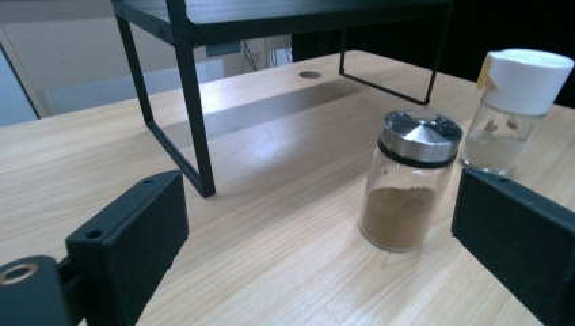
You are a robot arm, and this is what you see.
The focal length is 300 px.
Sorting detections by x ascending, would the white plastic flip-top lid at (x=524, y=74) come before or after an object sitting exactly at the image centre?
After.
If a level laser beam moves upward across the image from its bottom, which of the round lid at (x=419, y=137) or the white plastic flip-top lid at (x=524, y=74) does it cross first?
The round lid.
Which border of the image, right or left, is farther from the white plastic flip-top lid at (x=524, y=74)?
Left.
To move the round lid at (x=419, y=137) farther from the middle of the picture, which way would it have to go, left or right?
Right.
